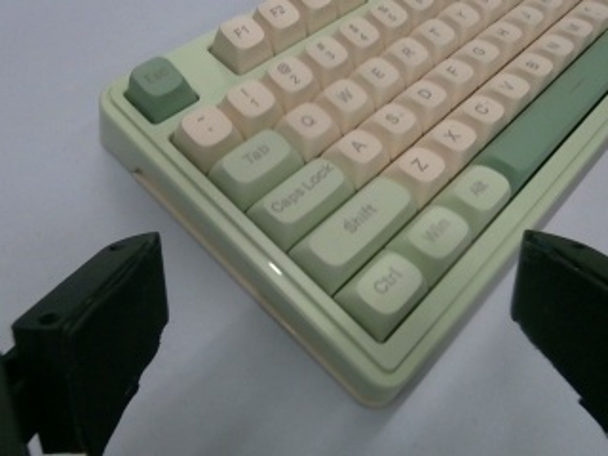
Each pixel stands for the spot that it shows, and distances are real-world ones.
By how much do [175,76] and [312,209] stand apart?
70mm

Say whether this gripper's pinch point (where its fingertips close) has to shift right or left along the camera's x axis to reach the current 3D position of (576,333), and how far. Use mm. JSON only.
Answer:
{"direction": "right", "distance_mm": 42}

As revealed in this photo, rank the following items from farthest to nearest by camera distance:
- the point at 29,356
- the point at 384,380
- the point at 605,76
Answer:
the point at 605,76, the point at 384,380, the point at 29,356

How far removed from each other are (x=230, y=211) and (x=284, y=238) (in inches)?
0.78

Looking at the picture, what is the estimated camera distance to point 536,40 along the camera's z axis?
0.614 feet

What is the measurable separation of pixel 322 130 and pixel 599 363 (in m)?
0.104

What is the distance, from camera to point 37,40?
0.208 metres

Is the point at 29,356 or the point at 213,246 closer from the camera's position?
the point at 29,356

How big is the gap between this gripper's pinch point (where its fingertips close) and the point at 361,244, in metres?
0.013

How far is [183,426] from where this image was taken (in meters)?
0.121

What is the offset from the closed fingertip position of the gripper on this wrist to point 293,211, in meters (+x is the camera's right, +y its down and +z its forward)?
(-0.011, -0.011, 0.015)

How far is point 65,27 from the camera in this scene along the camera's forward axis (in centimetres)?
21.4

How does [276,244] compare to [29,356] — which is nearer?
[29,356]

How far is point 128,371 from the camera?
0.075 m

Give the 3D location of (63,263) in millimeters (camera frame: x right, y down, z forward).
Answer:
(-88, 13, 147)

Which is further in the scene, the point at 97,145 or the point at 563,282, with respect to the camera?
the point at 97,145

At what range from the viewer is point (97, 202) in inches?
6.36

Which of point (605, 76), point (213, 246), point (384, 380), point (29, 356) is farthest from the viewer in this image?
point (605, 76)

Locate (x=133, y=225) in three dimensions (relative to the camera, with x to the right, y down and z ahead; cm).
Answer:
(-6.6, -0.1, 15.7)

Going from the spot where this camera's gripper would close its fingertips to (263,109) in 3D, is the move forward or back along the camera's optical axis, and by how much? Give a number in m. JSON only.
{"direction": "forward", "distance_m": 0.033}

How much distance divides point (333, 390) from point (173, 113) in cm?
11.0

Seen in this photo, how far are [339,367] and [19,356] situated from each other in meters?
0.084

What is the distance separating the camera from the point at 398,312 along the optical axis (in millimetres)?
116

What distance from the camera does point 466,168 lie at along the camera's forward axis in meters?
0.146

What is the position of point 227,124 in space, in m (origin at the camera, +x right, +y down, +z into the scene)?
(-0.026, -0.035, 0.140)

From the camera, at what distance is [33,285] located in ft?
0.465

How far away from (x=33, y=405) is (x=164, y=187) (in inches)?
3.75
